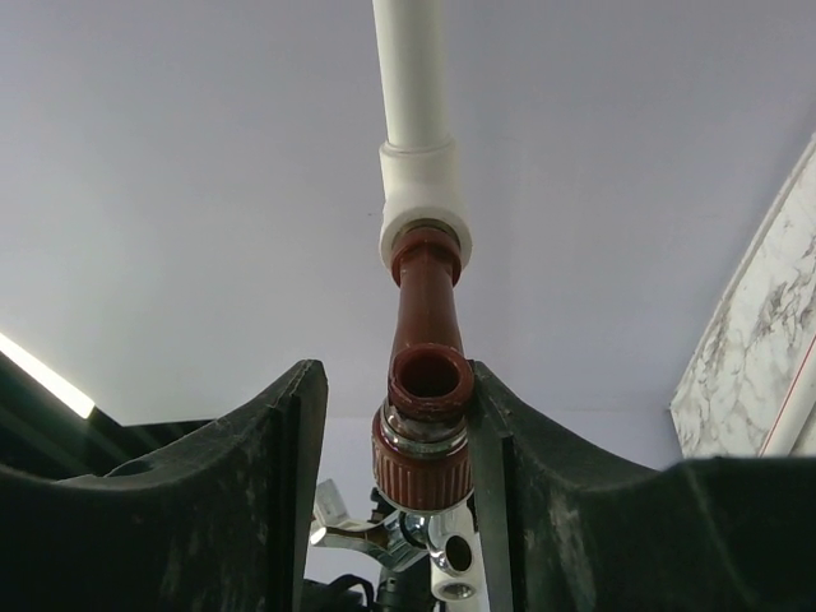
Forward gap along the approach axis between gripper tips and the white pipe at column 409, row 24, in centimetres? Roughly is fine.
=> Around 11 centimetres to go.
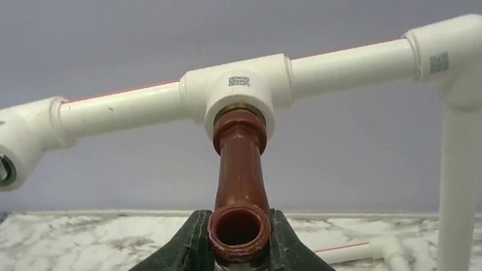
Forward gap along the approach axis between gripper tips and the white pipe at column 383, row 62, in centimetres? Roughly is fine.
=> Around 10 centimetres to go.
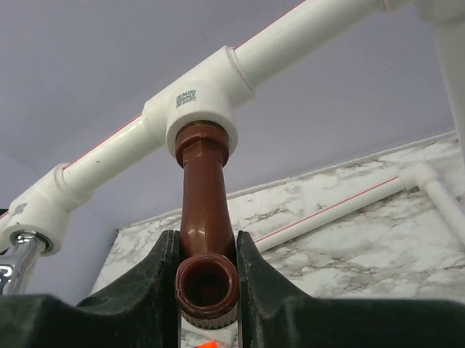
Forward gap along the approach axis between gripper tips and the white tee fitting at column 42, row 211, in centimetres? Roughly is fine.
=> Around 5 centimetres to go.
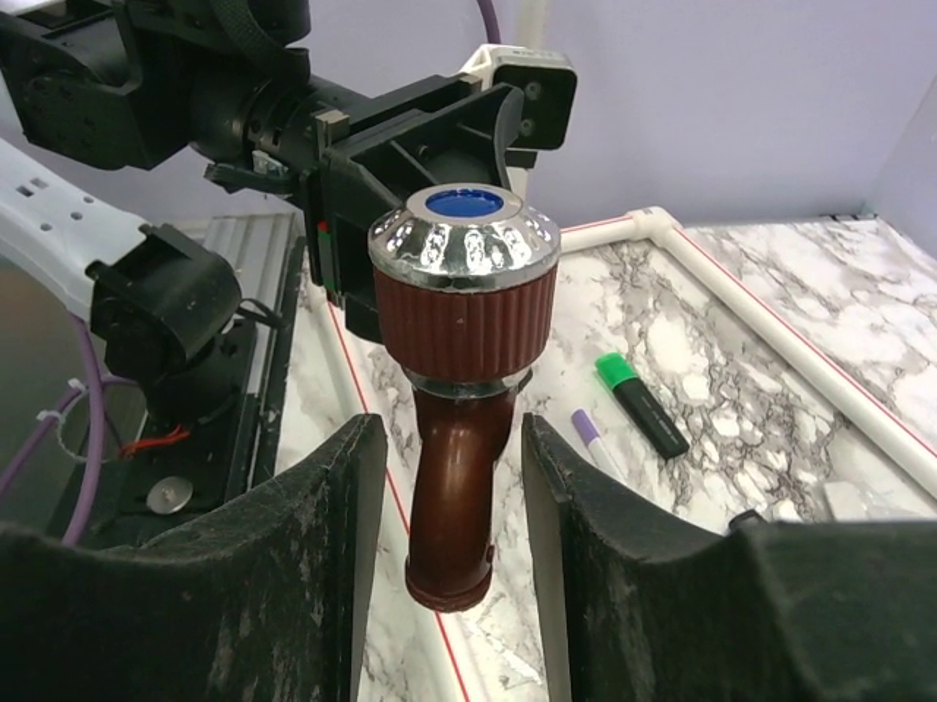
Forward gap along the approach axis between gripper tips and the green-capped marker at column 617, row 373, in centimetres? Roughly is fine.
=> Around 22 centimetres to go.
